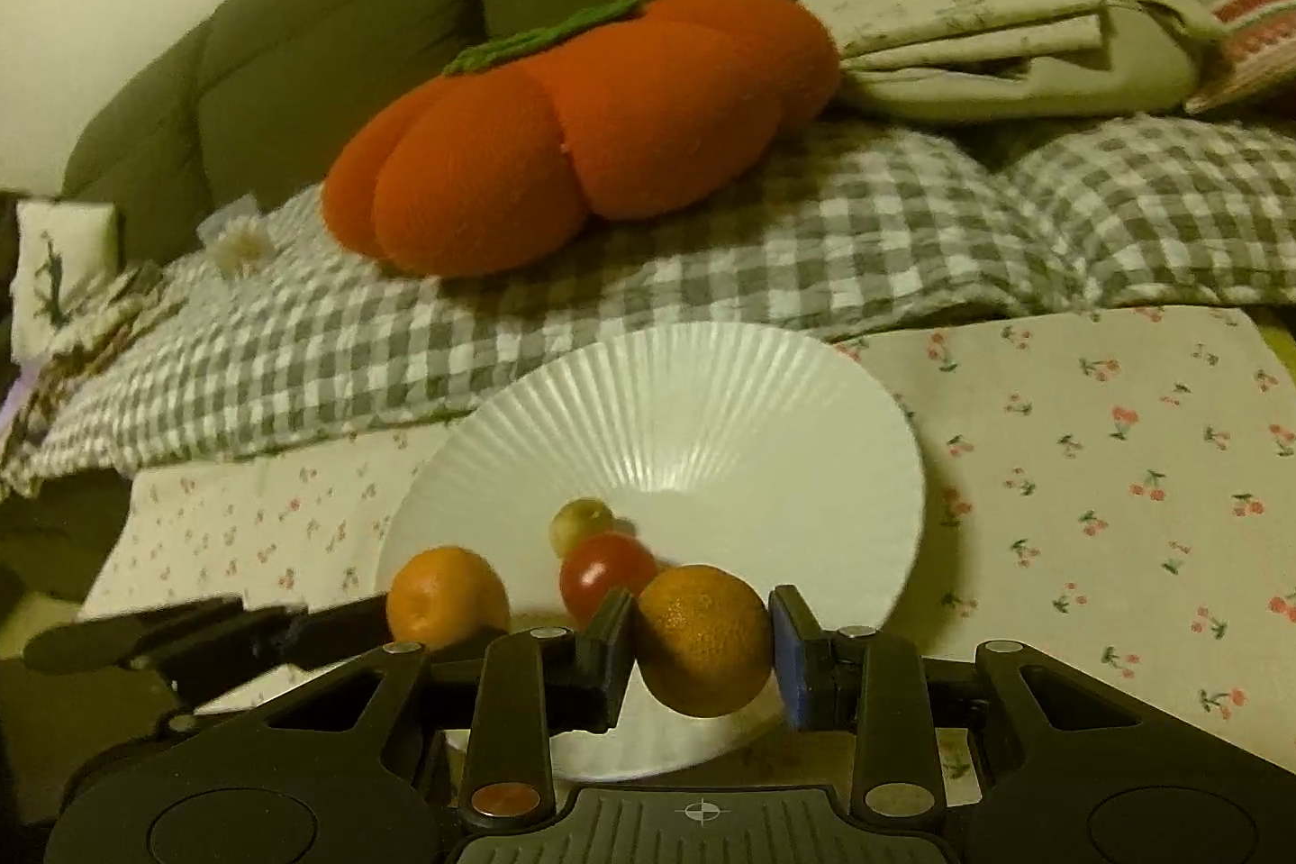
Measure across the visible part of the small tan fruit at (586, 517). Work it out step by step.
Real size ~ 2.7 cm
Opposite edges: (549, 540), (607, 506)
Size in the image = sqrt((607 - 549)**2 + (540 - 506)**2) = 67 px
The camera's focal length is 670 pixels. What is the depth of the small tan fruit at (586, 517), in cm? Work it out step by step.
Distance from the camera = focal length * real size / size in the image = 670 * 2.7 / 67 = 27.0 cm
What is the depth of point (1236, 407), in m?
0.226
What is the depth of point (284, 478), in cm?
39.1
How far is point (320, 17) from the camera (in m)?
0.726
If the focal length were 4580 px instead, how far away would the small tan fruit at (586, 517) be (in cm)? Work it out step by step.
Distance from the camera = focal length * real size / size in the image = 4580 * 2.7 / 67 = 184.6 cm
